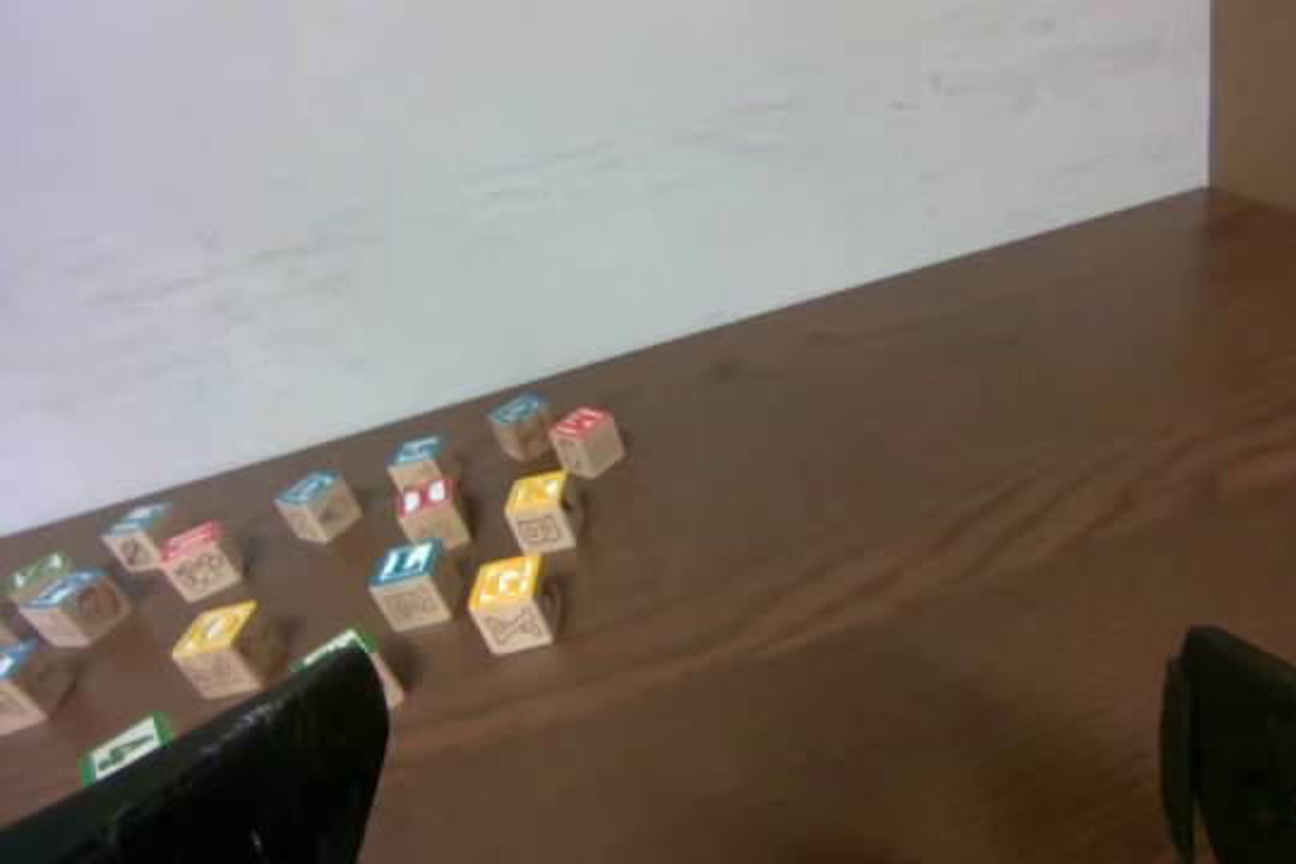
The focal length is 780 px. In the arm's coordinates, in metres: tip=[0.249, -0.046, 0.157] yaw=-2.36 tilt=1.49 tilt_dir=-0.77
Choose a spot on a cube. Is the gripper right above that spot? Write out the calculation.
Cube: pixel (414, 584)
Spot straight below the gripper: below the picture
Error right in the picture ≈ -0.197 m
Error up in the picture ≈ 0.220 m
Picture right, in the arm's axes = (cos(yaw), sin(yaw)) = (cos(-2.36), sin(-2.36)) = (-0.710, -0.704)
Picture up, in the arm's axes = (-sin(yaw), cos(yaw)) = (0.704, -0.710)
Move = error right * picture right + error up * picture up = -0.197 * (-0.710, -0.704) + 0.220 * (0.704, -0.710) = (0.295, -0.018) m
Target = tip + move = (0.249, -0.046) + (0.295, -0.018) = (0.544, -0.064) m
Length of the move = sqrt(0.295^2 + (-0.018)^2) = 0.296 m
Lined up (within 0.02 m)? 0.296 >= 0.02, so no
